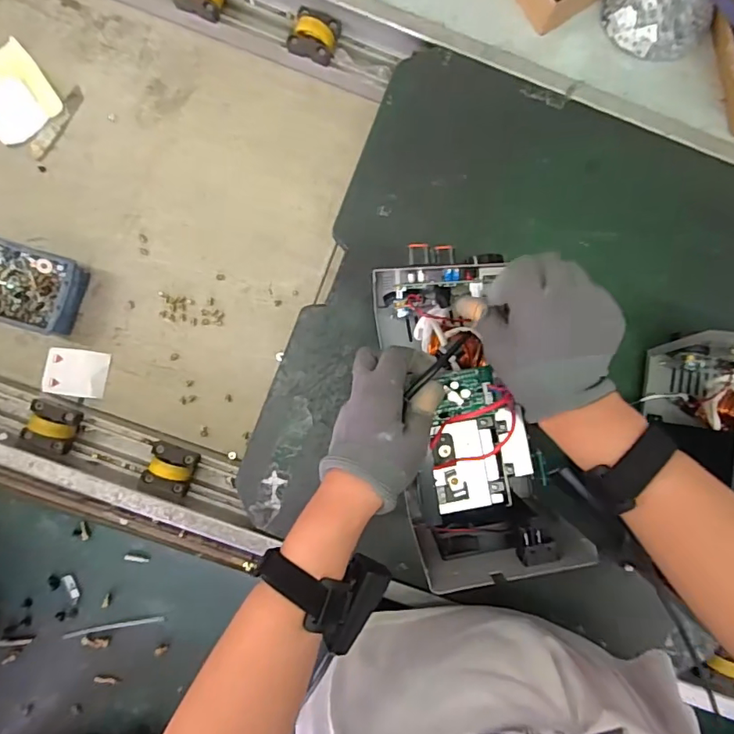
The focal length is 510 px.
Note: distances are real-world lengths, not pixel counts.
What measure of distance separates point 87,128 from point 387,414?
0.59m

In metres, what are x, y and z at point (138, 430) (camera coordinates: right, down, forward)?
(-0.281, 0.080, 0.652)

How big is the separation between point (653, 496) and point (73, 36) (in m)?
0.85

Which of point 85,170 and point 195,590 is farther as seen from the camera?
point 85,170

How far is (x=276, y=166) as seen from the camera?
2.254 feet

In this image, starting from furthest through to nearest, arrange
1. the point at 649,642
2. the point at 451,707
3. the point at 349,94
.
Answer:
the point at 349,94, the point at 649,642, the point at 451,707

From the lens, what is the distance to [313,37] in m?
0.63

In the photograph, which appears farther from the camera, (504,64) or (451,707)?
(504,64)

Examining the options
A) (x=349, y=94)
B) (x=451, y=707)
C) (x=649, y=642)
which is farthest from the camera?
(x=349, y=94)

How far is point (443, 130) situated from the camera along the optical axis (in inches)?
23.01

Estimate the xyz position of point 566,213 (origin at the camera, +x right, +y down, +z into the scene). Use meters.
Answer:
(0.233, -0.177, 0.575)

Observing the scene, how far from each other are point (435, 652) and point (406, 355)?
26.0cm

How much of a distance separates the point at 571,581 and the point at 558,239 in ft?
1.41

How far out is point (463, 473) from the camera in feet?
1.43

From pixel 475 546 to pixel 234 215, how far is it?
20.11 inches

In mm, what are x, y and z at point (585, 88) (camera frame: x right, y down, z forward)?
(266, -335, 599)

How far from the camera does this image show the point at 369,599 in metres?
0.39

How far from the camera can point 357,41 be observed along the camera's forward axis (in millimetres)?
647

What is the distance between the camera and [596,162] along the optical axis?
0.58m

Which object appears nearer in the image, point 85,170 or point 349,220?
point 349,220

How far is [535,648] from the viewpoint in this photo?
1.300 ft

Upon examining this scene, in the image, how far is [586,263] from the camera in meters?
0.58

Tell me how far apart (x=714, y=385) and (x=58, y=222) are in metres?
0.81
